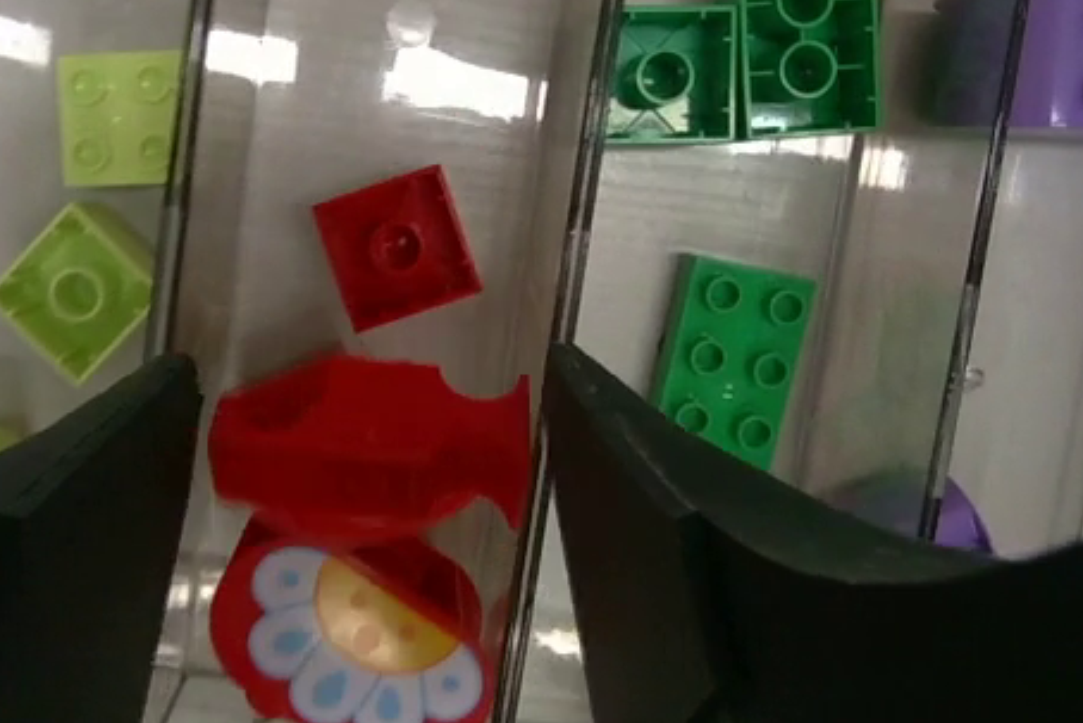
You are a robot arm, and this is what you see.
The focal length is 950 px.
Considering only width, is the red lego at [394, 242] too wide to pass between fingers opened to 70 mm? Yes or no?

no

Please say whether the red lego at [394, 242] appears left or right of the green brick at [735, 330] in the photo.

left

